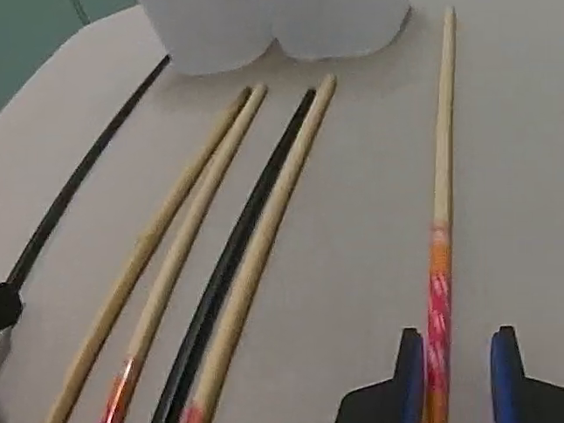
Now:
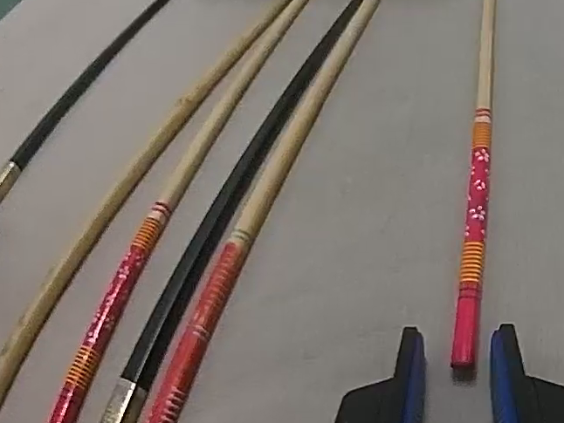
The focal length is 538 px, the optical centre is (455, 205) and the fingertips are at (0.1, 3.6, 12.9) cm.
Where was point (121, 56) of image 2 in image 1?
[95, 168]
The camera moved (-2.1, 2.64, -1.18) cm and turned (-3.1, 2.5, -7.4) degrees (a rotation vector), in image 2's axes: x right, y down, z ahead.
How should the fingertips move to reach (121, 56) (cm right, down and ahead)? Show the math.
In image 1: (95, 168)
Lens distortion: too large to triangulate
Estimated depth ≈ 22.9 cm
Right of the camera ≈ -17.1 cm
Down from the camera ≈ -7.7 cm
Offset = (right, down, depth) − fingertips = (-17.1, -7.7, 22.9) − (0.1, 3.6, 12.9) = (-17.2, -11.3, 10.0) cm
Between the fingers? no
